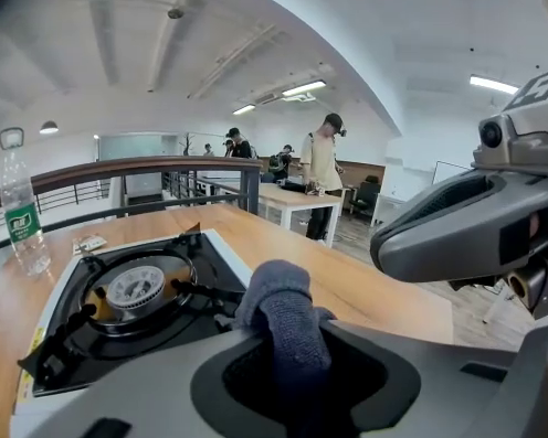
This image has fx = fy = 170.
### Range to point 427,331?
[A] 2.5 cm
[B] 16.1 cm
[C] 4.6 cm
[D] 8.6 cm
B

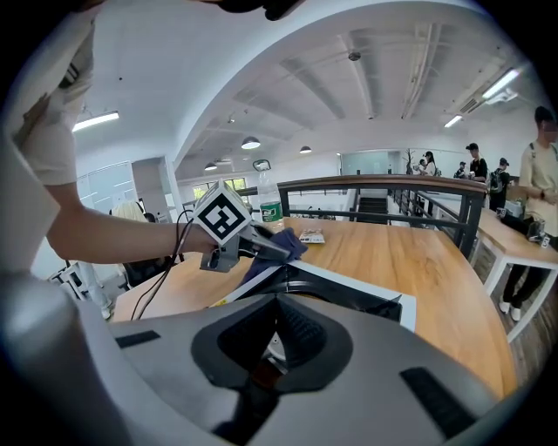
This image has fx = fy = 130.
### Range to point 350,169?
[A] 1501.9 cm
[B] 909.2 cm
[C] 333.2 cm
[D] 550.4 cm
D

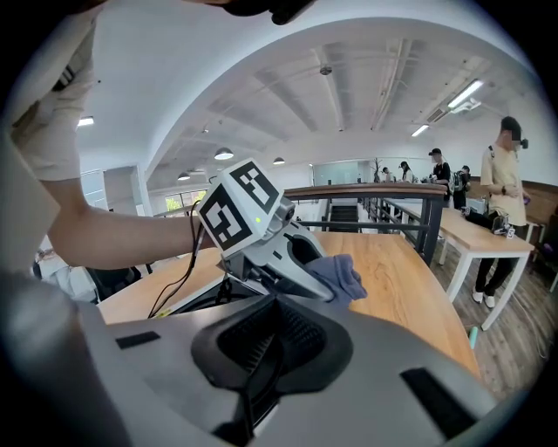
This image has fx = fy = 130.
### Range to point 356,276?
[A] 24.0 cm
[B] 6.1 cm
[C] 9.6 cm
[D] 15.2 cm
D

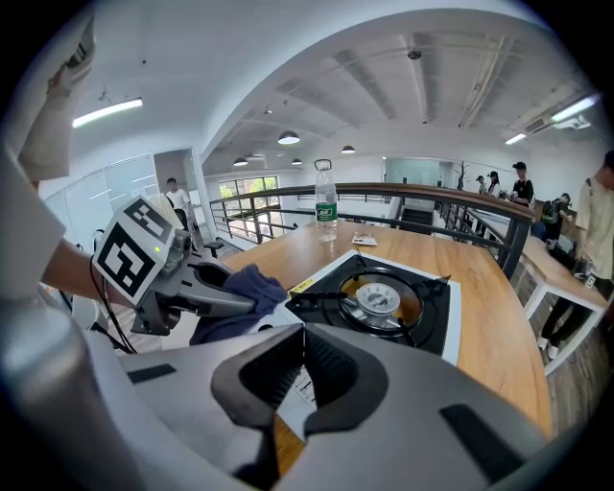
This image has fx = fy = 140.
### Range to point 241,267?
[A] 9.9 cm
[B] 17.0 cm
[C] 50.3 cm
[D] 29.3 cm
C

